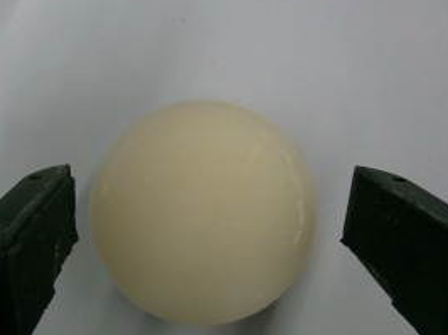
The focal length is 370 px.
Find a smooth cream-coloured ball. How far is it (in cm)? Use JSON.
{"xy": [204, 196], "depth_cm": 9.9}
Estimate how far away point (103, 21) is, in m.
0.148
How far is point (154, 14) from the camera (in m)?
0.147
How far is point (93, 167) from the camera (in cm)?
14.0
